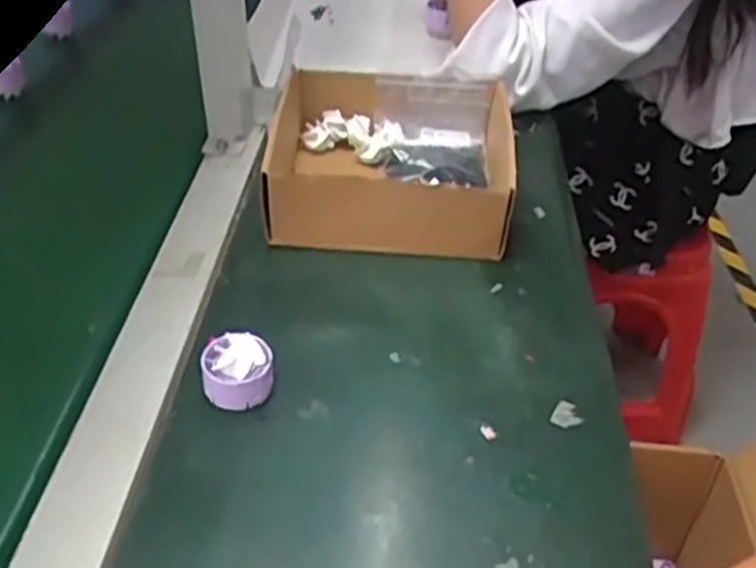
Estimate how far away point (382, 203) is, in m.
0.668
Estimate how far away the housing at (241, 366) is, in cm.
52.8
